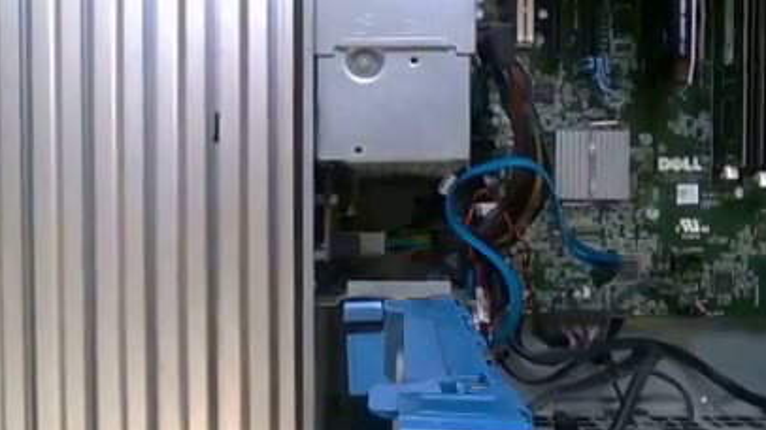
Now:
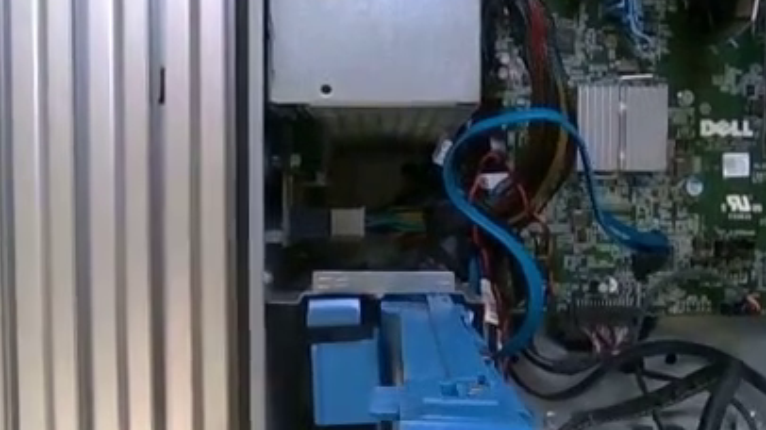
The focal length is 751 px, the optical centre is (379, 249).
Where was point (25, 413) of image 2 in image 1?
[103, 396]
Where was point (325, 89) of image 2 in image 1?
[357, 150]
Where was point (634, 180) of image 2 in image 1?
[604, 206]
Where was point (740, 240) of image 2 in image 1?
[690, 255]
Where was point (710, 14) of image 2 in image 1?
[659, 75]
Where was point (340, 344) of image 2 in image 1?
[368, 335]
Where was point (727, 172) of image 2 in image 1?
[680, 200]
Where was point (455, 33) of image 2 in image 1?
[451, 109]
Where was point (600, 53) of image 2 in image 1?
[575, 103]
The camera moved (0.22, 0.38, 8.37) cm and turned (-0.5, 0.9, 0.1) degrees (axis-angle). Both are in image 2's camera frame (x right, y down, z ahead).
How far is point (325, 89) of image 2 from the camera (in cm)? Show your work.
Same point in image 1: (357, 150)
Lens distortion: small
With the camera's turn undone = (357, 150) rotated by (0.5, -0.9, -0.1) degrees = (345, 143)
Shift in y = 143 - 89 = 54 px
Pixels from centre = 143 - 249 = -106 px
Depth = (focal length * move down - pixels from centre * move ahead) / shift = (751 * 0.38 - (-106) * 8.37) / 54 = (285.38 - (-887.22)) / 54 = 1172.6 / 54 = 21.7 cm
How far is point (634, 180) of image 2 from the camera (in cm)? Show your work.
Same point in image 1: (604, 206)
Lens distortion: small
With the camera's turn undone = (604, 206) rotated by (0.5, -0.9, -0.1) degrees = (591, 199)
Shift in x = 591 - 634 = -43 px
Pixels from centre = 591 - 379 = 212 px
Depth = (focal length * move right - pixels from centre * move ahead) / shift = (751 * 0.22 - 212 * 8.37) / (-43) = (165.22 - 1774.44) / (-43) = -1609.22 / (-43) = 37.4 cm
